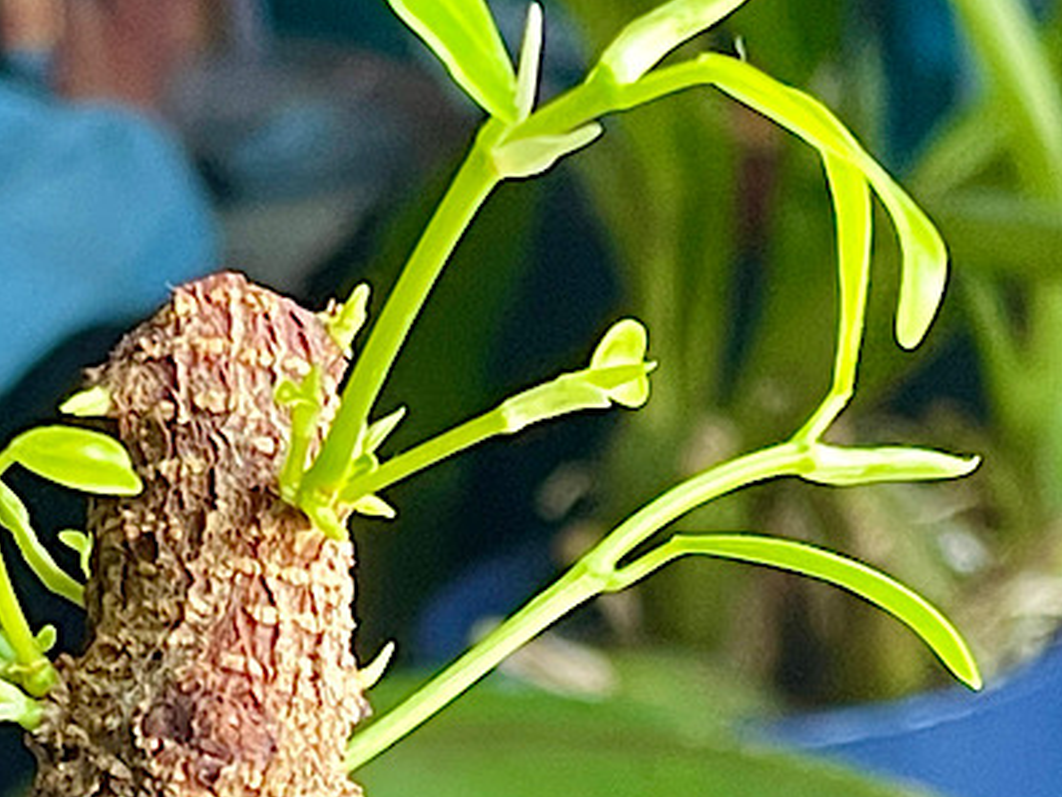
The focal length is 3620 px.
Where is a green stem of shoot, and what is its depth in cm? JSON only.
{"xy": [575, 591], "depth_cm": 28.0}
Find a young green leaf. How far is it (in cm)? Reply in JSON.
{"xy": [835, 156], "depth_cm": 26.4}
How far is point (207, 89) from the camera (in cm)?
87.5
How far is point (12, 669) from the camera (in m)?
0.30
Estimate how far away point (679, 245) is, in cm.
70.2
